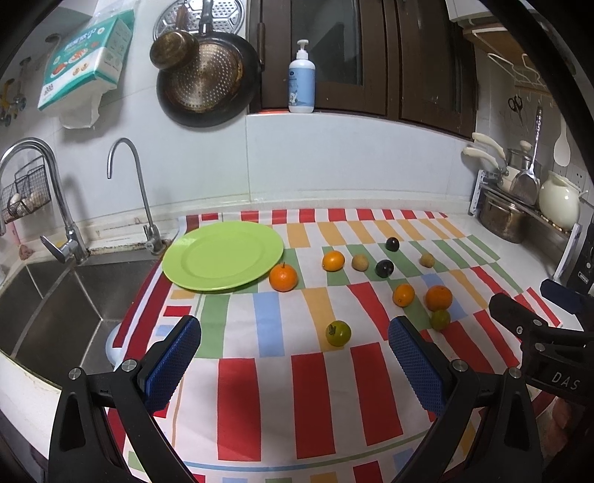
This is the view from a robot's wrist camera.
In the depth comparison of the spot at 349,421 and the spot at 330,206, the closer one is the spot at 349,421.
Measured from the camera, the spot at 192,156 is 444 mm away.
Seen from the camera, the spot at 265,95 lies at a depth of 453 mm.
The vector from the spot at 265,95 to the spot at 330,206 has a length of 321 mm.
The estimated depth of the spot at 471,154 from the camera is 486 mm.
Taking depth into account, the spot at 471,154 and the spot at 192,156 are 766 mm apart.
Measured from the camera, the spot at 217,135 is 430 mm away.
